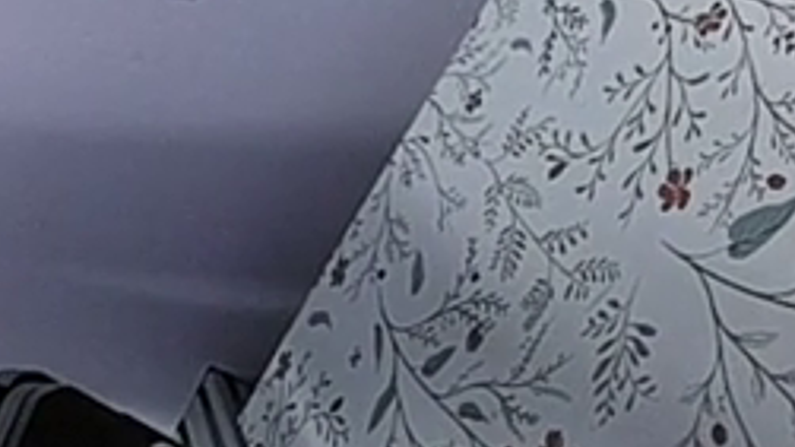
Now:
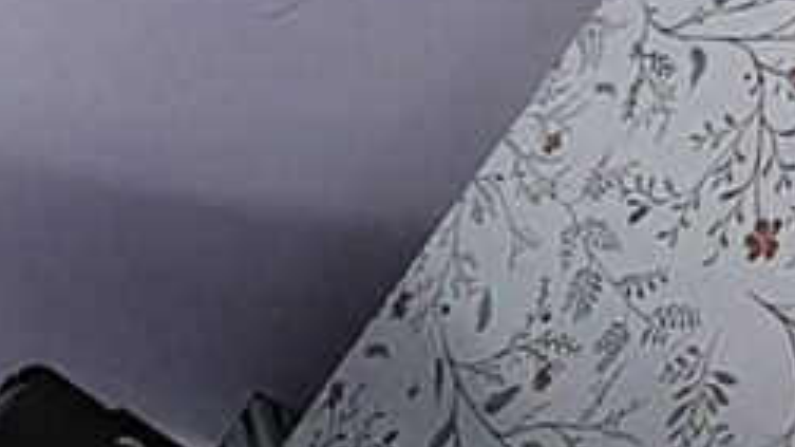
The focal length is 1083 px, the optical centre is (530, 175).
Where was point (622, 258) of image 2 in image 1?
[543, 214]
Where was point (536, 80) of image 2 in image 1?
[456, 39]
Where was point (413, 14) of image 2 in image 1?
out of view
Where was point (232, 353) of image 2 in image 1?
[183, 331]
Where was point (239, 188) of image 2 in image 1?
[174, 169]
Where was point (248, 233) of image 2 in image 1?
[187, 212]
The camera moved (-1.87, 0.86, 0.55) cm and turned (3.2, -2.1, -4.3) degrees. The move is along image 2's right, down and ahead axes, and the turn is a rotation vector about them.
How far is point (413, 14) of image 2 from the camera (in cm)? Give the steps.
In image 1: out of view, so can't triangulate
Depth by eye: about 64.1 cm
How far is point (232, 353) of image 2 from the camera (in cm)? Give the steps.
In image 1: (183, 331)
Lens distortion: too large to triangulate
Depth by eye: about 66.2 cm
